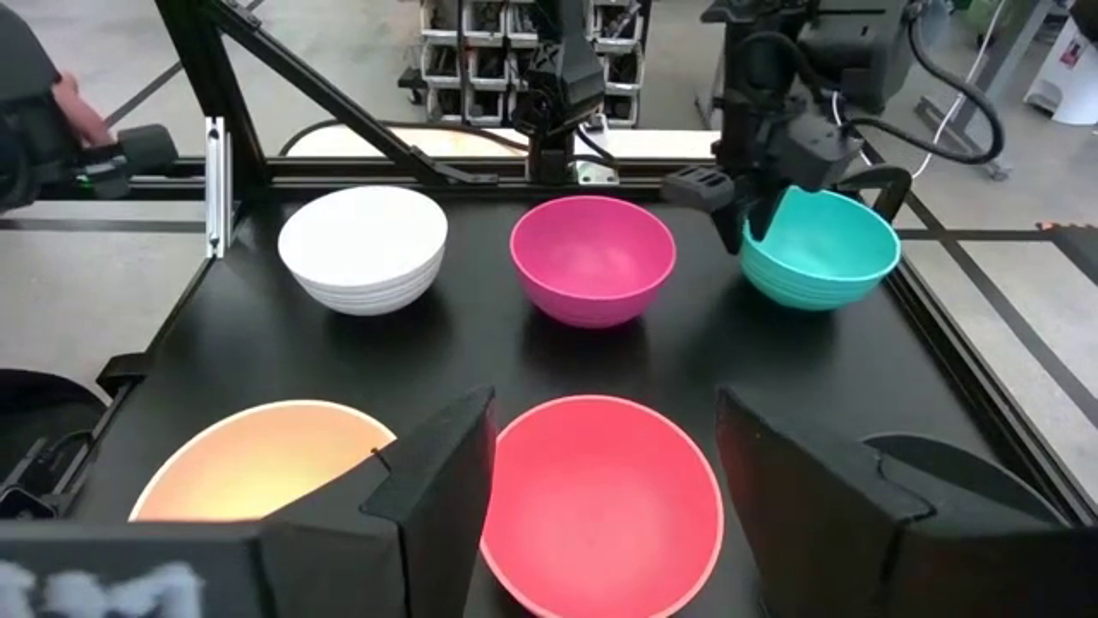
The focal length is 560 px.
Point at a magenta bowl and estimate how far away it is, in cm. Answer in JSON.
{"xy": [591, 258], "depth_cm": 55.7}
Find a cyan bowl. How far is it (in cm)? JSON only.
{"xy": [829, 253], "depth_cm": 56.3}
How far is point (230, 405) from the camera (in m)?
0.453
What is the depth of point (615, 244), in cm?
55.2
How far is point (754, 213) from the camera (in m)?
0.526
